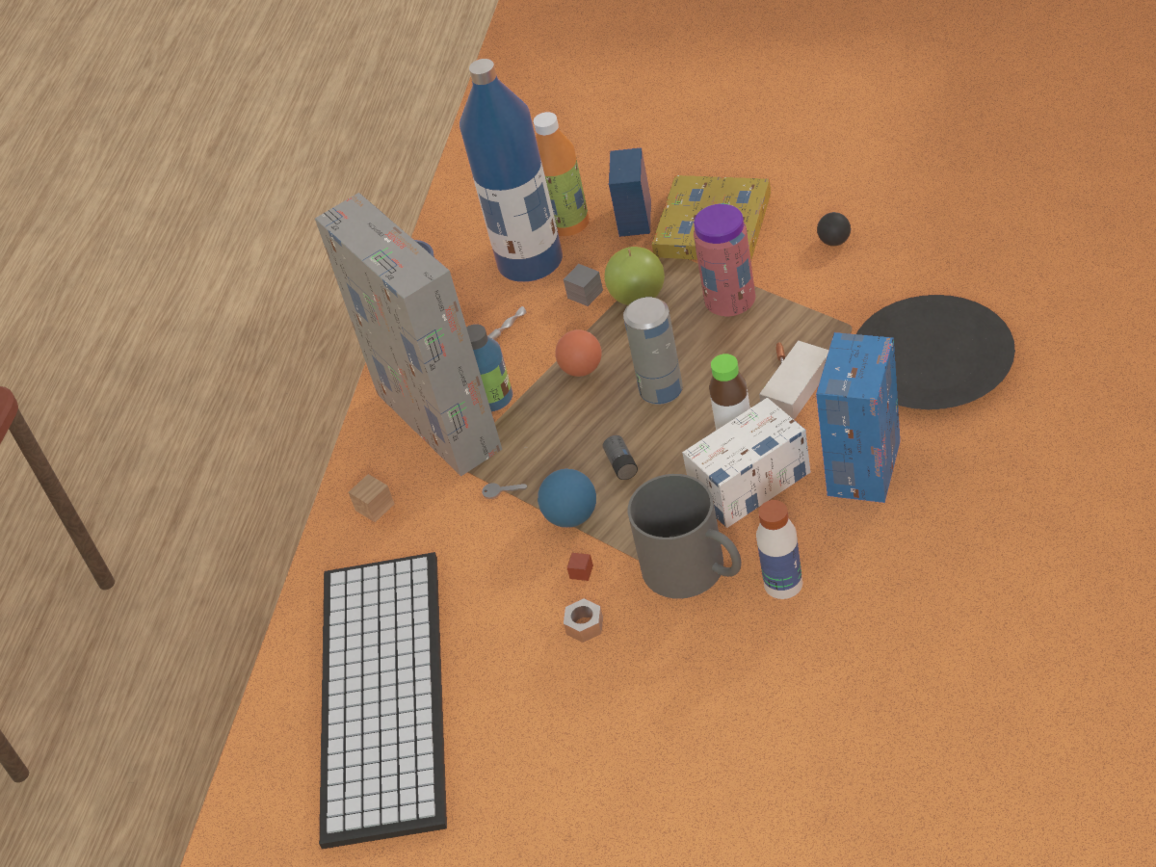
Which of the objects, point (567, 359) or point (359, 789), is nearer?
point (359, 789)

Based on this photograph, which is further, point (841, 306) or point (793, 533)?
point (841, 306)

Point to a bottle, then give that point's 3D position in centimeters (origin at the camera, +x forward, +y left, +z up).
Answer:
(561, 175), at (240.4, 2.2, 33.1)

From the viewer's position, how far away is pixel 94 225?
3.86 meters

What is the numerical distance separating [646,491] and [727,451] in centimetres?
10.9

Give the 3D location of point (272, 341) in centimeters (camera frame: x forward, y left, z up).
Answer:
(352.6, 57.7, 17.3)

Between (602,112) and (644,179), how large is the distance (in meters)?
0.25

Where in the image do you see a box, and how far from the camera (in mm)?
(858,416), 1985 mm

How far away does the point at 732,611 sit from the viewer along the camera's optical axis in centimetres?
201.2

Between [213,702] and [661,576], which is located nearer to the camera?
[661,576]

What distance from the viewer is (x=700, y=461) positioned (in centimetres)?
206.5

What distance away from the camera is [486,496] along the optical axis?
217.9cm

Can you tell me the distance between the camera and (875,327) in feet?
7.38

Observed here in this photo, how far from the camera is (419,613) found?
2.06 meters

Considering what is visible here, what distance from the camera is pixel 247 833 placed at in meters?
1.92

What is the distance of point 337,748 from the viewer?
77.02 inches

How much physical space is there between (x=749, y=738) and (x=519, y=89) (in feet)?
3.87

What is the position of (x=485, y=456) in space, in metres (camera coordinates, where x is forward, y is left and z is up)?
(2.218, 0.110, -0.027)

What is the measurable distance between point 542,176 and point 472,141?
4.62 inches
